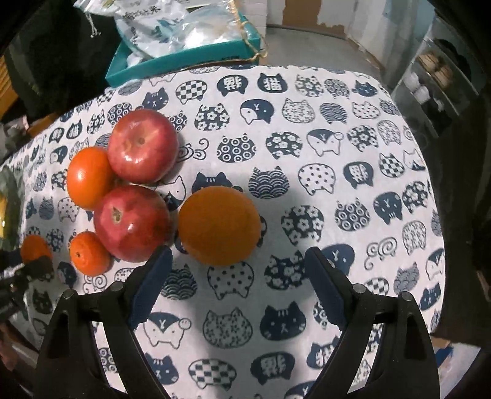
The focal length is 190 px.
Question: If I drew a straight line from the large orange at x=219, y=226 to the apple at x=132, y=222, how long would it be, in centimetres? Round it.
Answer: Roughly 6 cm in a straight line.

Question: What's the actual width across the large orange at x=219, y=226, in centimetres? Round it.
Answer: roughly 6 cm

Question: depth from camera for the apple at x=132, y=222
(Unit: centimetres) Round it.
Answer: Roughly 12 cm from the viewpoint.

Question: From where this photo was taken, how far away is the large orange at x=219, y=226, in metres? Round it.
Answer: 0.13 m from the camera.

